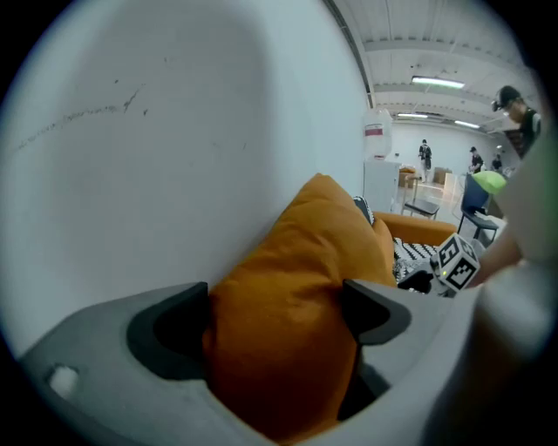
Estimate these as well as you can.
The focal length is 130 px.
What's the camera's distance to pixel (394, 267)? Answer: ~48.9 cm
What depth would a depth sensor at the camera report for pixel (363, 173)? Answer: ~104.7 cm
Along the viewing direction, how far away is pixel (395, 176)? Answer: ~92.0 cm
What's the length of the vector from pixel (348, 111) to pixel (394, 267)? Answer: ~77.4 cm
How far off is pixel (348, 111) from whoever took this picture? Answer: ~47.5 cm
